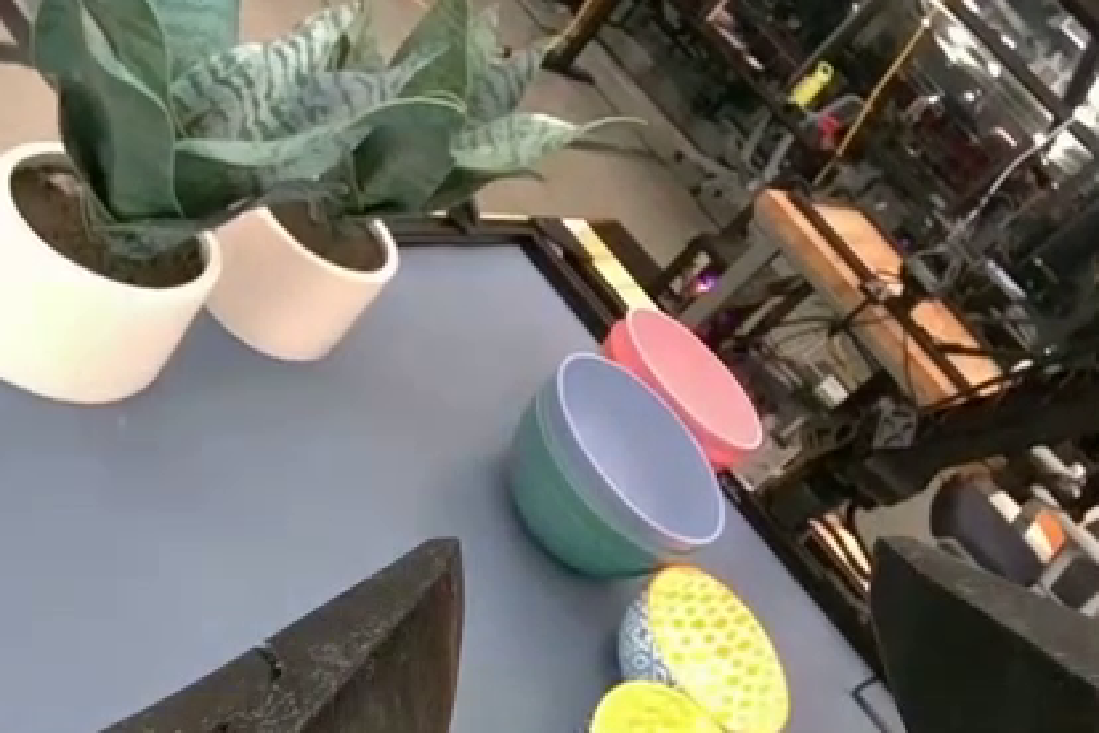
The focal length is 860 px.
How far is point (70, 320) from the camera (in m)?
0.363
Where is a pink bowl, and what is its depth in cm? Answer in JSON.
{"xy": [651, 343], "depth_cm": 70.3}
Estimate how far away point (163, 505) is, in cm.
39.1
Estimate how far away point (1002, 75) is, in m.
3.711
